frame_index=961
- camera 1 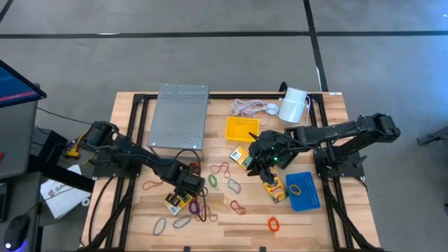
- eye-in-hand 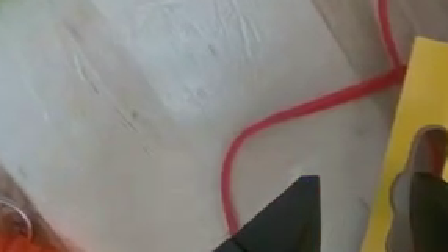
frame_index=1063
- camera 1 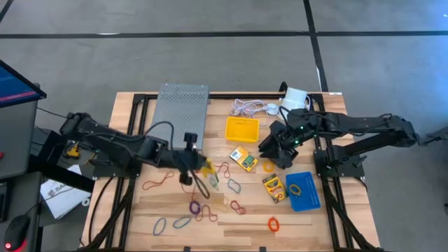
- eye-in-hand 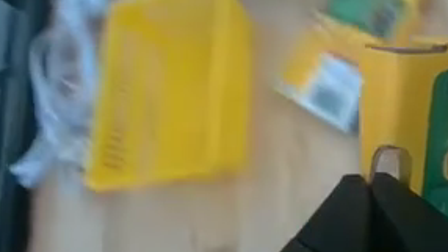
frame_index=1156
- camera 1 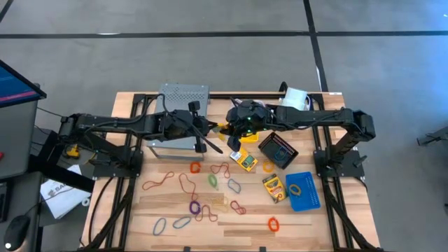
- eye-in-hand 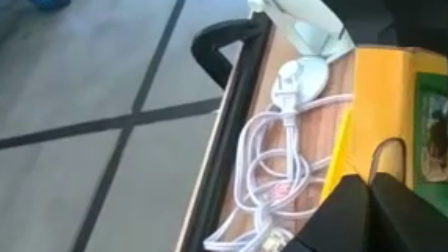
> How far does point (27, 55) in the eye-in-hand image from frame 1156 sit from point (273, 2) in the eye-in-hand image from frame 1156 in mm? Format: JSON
{"result_mm": 3252}
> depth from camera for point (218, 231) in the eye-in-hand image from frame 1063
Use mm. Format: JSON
{"result_mm": 378}
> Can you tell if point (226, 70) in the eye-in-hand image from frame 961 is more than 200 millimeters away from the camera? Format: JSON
{"result": false}
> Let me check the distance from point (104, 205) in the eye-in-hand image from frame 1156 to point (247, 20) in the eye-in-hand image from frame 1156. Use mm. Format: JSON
{"result_mm": 1658}
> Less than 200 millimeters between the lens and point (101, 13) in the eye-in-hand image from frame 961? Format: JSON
{"result": true}
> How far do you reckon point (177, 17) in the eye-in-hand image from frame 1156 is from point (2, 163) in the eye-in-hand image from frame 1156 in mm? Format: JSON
{"result_mm": 1161}
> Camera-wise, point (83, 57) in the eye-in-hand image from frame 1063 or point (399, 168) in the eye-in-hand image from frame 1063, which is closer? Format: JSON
{"result": "point (399, 168) in the eye-in-hand image from frame 1063"}
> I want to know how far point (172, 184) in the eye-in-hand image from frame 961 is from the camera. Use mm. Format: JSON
{"result_mm": 136}
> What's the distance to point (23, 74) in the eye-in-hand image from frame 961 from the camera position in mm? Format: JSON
{"result_mm": 137}
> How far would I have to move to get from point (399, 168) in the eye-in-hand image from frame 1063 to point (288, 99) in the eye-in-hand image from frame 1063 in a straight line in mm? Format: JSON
{"result_mm": 273}
